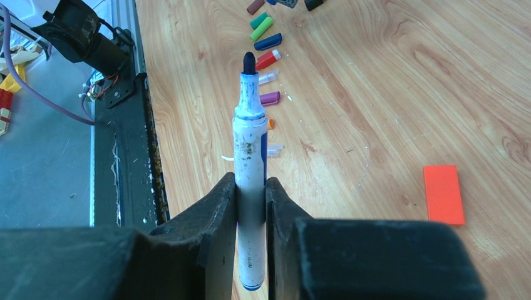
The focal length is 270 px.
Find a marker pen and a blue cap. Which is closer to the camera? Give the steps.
Marker pen: at (249, 121), depth ~ 10.6 cm
Blue cap: at (273, 40), depth ~ 38.0 cm
Compare the depths: 10.6 < 38.0
Answer: marker pen
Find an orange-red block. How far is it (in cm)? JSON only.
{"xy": [441, 180], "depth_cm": 22.9}
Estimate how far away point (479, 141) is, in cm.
23.8
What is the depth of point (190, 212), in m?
0.092
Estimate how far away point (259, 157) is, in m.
0.113
